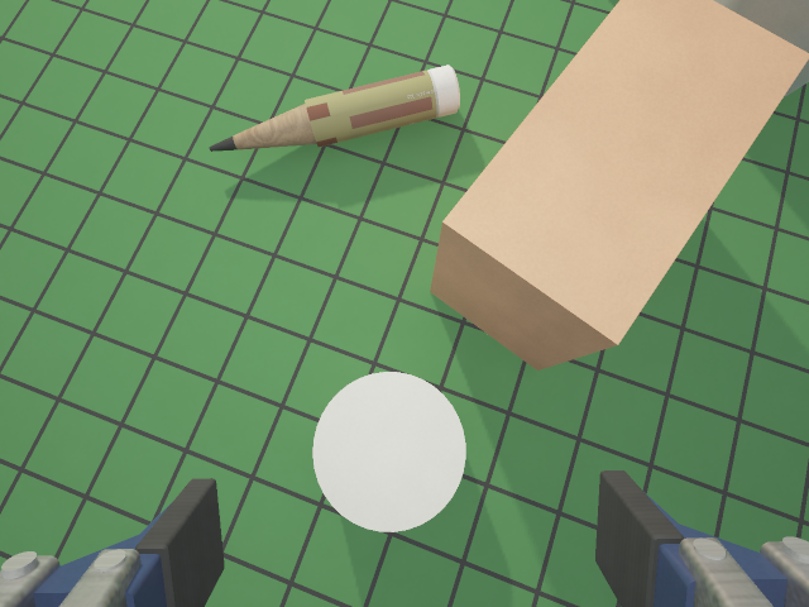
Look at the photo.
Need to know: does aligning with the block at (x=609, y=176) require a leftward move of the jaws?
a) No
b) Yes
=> a) No
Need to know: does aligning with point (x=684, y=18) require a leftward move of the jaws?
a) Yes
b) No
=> b) No
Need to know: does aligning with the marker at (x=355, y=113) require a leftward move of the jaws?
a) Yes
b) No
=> a) Yes
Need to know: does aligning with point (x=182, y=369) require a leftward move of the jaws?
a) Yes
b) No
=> a) Yes
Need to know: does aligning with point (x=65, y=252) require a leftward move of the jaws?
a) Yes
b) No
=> a) Yes
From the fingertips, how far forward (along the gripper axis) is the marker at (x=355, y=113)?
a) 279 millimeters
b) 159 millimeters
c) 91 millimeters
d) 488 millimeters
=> c) 91 millimeters
